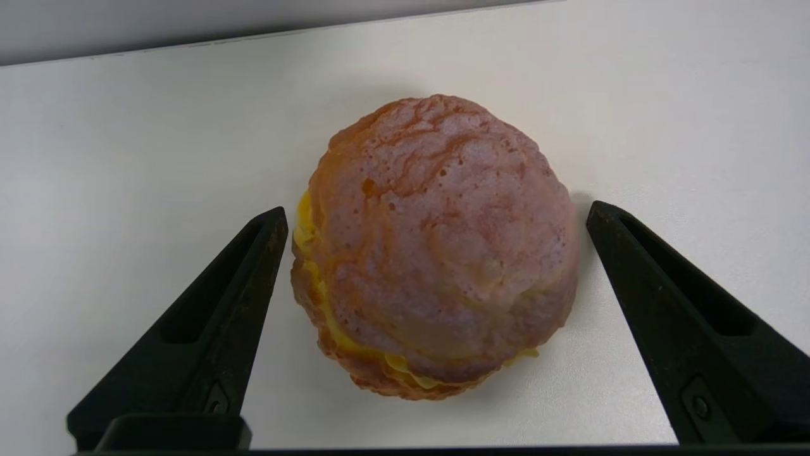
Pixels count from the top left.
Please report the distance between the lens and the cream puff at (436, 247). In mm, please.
79 mm.

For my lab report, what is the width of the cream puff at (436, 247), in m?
0.069 m.

